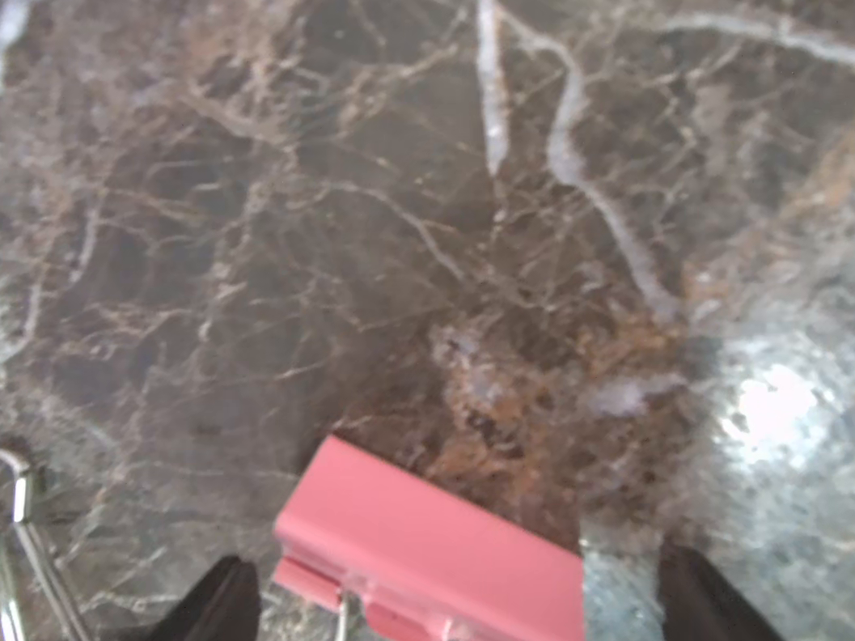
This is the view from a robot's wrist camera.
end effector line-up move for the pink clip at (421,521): 0.6 centimetres left; 1.2 centimetres up.
